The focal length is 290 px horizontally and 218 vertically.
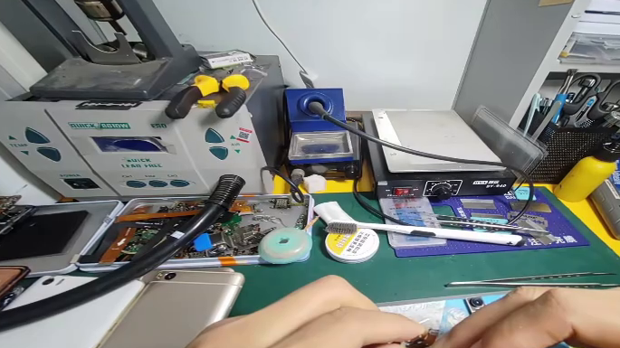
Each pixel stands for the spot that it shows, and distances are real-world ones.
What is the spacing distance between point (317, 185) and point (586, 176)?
0.30m

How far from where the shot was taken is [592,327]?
2.61 inches

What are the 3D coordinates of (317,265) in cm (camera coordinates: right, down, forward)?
(0.8, 10.9, 25.7)

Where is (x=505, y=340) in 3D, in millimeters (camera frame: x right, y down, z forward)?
(65, 76, 80)

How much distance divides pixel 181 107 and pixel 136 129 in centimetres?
5.1

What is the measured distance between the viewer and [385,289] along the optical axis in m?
0.22

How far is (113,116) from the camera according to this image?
0.27 meters

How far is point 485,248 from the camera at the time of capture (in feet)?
0.79

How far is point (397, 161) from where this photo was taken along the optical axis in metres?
0.29

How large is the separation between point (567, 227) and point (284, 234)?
0.958 ft

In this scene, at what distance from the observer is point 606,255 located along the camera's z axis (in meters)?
0.21

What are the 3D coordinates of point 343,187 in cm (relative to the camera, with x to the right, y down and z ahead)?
(4.2, 2.2, 35.2)

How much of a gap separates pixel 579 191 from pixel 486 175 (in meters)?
0.12

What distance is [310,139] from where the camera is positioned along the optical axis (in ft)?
1.21

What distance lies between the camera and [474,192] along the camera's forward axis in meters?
0.31

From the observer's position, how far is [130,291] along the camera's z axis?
246 millimetres

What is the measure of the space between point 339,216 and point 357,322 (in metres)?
0.20
